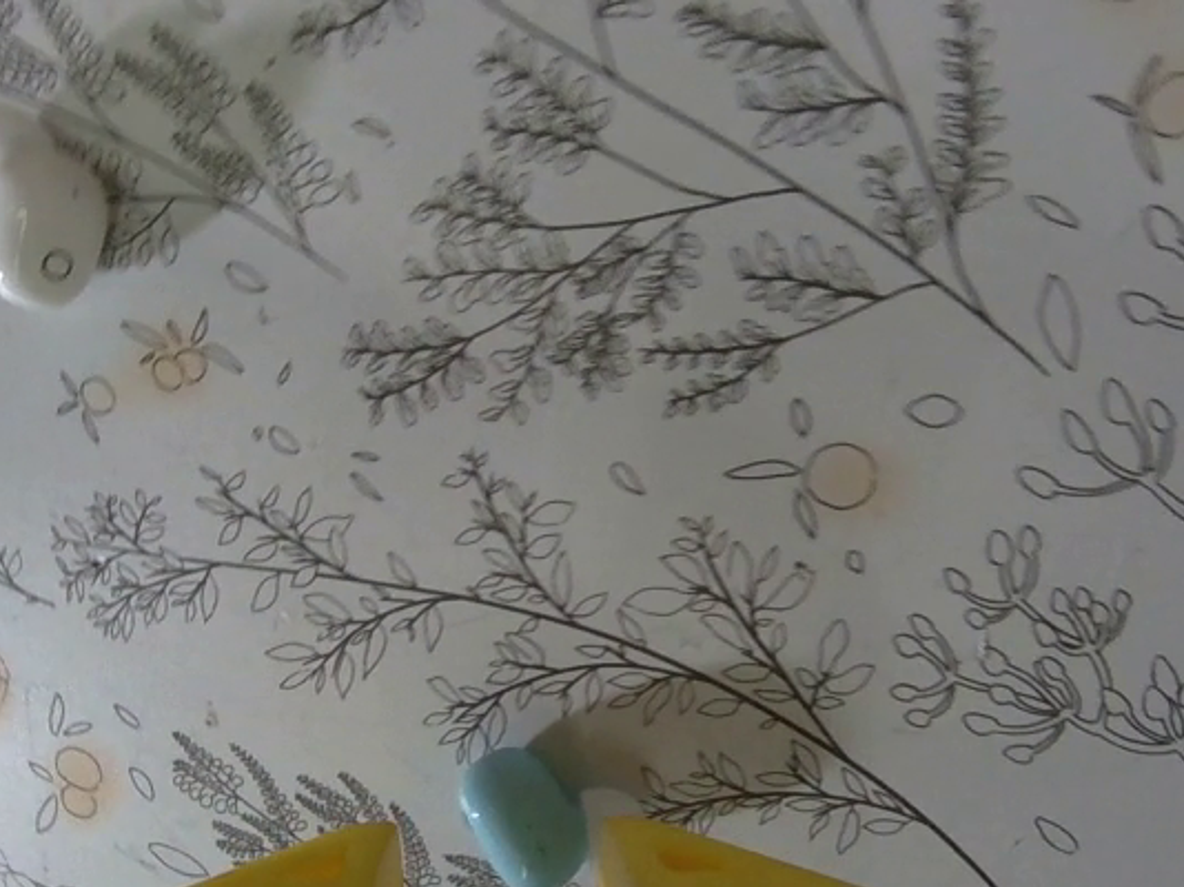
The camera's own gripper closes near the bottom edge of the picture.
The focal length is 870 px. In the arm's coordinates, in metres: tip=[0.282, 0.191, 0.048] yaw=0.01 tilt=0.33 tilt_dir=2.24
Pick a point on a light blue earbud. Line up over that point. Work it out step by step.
Light blue earbud: at (522, 819)
Going straight down, the gripper lands at: (547, 726)
Gap right in the picture: about -0.002 m
Gap up in the picture: about -0.009 m
Picture right, in the arm's axes = (cos(yaw), sin(yaw)) = (cos(0.01), sin(0.01)) = (1.000, 0.010)
Picture up, in the arm's axes = (-sin(yaw), cos(yaw)) = (-0.010, 1.000)
Move = gap right * picture right + gap up * picture up = -0.002 * (1.000, 0.010) + (-0.009) * (-0.010, 1.000) = (-0.002, -0.009) m
Goal = tip + move = (0.282, 0.191) + (-0.002, -0.009) = (0.280, 0.182) m
Distance to move = sqrt((-0.002)^2 + (-0.009)^2) = 0.009 m
Lined up already (within 0.02 m)? 0.009 < 0.02, so yes
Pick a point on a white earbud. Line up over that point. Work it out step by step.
White earbud: at (36, 211)
Going straight down, the gripper lands at: (547, 726)
Gap right in the picture: about -0.065 m
Gap up in the picture: about 0.075 m
Picture right, in the arm's axes = (cos(yaw), sin(yaw)) = (cos(0.01), sin(0.01)) = (1.000, 0.010)
Picture up, in the arm's axes = (-sin(yaw), cos(yaw)) = (-0.010, 1.000)
Move = gap right * picture right + gap up * picture up = -0.065 * (1.000, 0.010) + 0.075 * (-0.010, 1.000) = (-0.066, 0.074) m
Goal = tip + move = (0.282, 0.191) + (-0.066, 0.074) = (0.216, 0.265) m
Distance to move = sqrt((-0.066)^2 + 0.074^2) = 0.099 m
Lined up already (within 0.02 m)? 0.099 >= 0.02, so no
